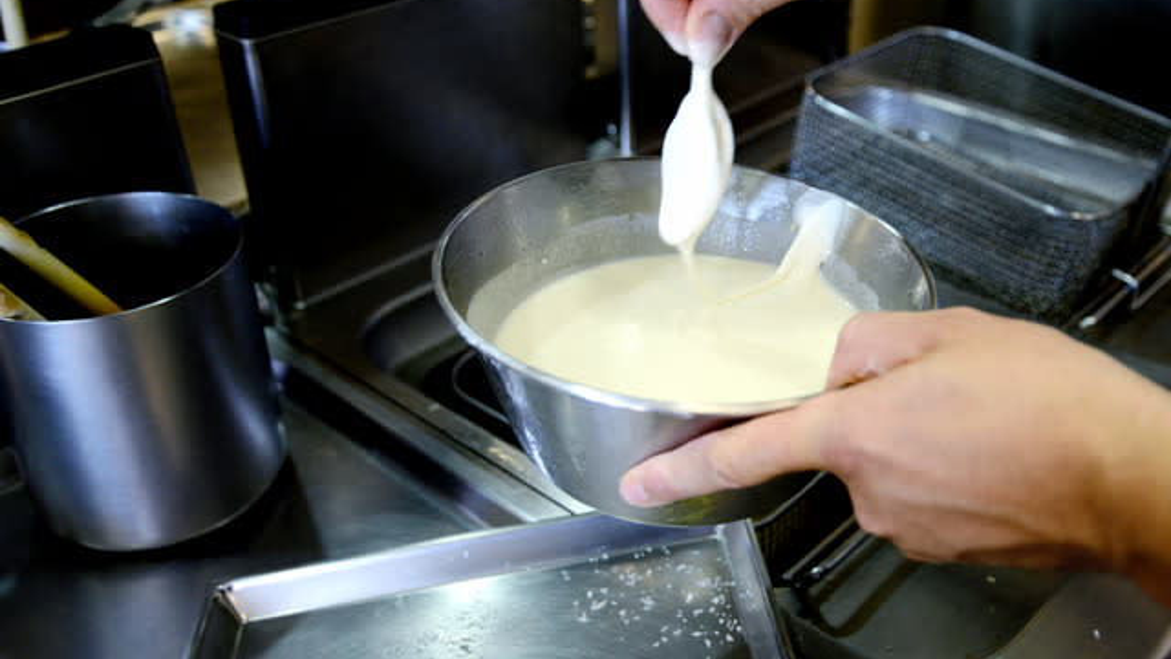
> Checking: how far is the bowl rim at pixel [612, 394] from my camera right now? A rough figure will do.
I'd estimate 23in.
